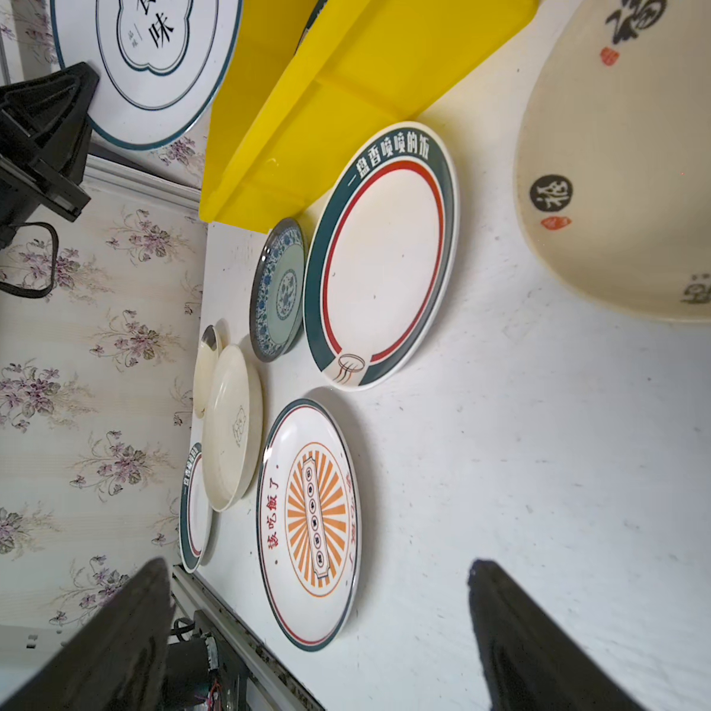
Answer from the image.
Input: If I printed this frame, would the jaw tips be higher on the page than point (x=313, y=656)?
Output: Yes.
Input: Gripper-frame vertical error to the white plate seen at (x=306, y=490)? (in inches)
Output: The up/down move of the end effector in its own frame that lines it up with the white plate seen at (x=306, y=490) is 7 in down.
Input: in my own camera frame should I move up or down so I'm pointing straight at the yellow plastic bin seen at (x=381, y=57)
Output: Nudge it up.
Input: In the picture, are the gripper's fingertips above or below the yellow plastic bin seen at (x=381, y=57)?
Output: In the picture, the gripper's fingertips are below the yellow plastic bin seen at (x=381, y=57).
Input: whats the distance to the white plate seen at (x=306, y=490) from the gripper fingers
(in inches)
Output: About 10 in.
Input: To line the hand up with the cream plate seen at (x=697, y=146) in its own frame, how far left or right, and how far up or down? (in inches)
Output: Aligning the claw with the cream plate seen at (x=697, y=146) in the gripper frame takes 6 in right and 3 in up.
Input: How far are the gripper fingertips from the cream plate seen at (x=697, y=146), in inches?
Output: About 8 in from the cream plate seen at (x=697, y=146).
